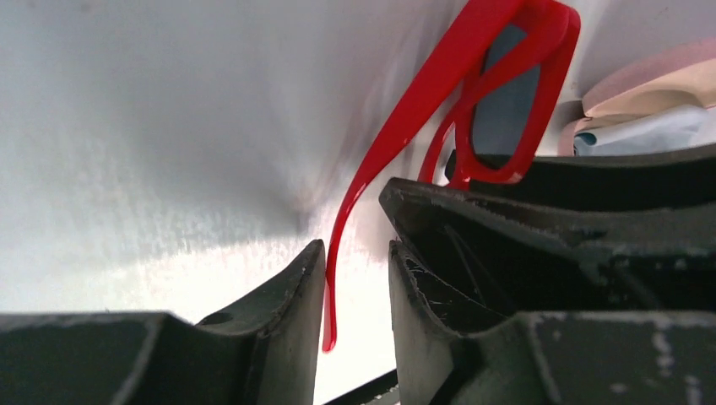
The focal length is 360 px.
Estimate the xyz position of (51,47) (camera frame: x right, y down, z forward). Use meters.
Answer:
(-0.066, -0.034, 0.077)

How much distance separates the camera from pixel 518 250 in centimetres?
9.5

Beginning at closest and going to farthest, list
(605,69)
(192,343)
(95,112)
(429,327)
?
(192,343) < (429,327) < (95,112) < (605,69)

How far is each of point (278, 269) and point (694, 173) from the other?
0.481 ft

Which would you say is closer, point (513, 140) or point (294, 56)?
point (294, 56)

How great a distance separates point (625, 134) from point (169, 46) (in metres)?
0.236

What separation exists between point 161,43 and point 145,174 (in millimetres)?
37

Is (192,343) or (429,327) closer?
(192,343)

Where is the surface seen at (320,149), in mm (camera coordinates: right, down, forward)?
(-14, -19, 130)

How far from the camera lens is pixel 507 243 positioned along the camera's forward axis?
97 millimetres

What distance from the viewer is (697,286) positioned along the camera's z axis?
6.1cm

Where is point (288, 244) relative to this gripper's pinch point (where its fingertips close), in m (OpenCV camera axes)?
(-0.028, -0.001, 0.002)

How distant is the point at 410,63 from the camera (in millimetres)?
127

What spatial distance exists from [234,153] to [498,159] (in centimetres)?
9.6

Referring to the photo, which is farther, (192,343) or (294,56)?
(294,56)

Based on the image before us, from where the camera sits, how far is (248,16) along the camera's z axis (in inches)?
3.63

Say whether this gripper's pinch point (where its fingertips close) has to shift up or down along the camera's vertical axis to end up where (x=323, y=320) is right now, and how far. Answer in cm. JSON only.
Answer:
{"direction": "down", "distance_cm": 4.7}

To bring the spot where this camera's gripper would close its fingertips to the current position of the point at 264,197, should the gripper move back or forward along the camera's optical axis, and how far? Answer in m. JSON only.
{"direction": "back", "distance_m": 0.019}

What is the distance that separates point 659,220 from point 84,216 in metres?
0.142

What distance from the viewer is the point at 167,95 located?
0.309 ft

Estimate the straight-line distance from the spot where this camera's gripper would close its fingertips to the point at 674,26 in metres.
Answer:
0.216

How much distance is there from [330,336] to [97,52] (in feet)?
0.588

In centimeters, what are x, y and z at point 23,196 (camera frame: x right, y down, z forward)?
(-8.6, -0.2, 9.1)

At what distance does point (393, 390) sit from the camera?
0.345 metres

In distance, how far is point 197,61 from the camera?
93mm

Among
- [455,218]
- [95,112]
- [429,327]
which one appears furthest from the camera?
[455,218]

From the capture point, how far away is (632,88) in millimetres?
157
